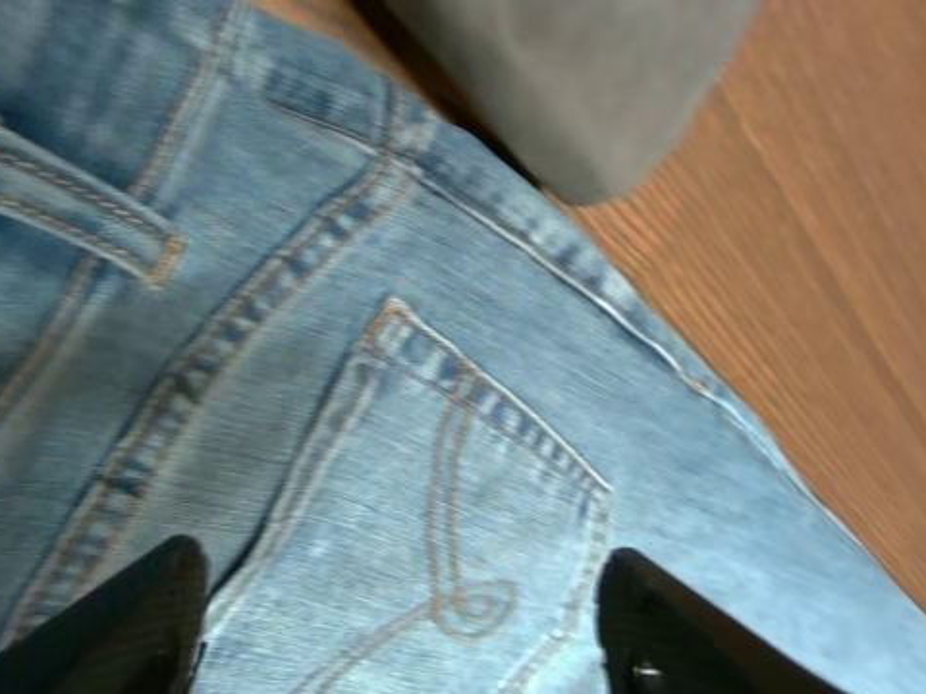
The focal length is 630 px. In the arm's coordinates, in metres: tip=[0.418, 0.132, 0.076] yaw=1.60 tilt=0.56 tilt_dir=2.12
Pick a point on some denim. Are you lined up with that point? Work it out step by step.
Denim: at (197, 307)
Going straight down, the gripper lands at: (272, 438)
Gap right in the image ≈ -0.016 m
Gap up in the image ≈ 0.033 m
Image right, in the arm's axes = (cos(yaw), sin(yaw)) = (cos(1.60), sin(1.60)) = (-0.029, 1.000)
Image up, in the arm's axes = (-sin(yaw), cos(yaw)) = (-1.000, -0.029)
Move = gap right × image right + gap up × image up = -0.016 × (-0.029, 1.000) + 0.033 × (-1.000, -0.029) = (-0.033, -0.017) m
New position = tip + move = (0.418, 0.132) + (-0.033, -0.017) = (0.385, 0.115) m
Length of the move = √((-0.033)² + (-0.017)²) = 0.037 m
Lined up (within 0.02 m)? 0.037 ≥ 0.02, so no
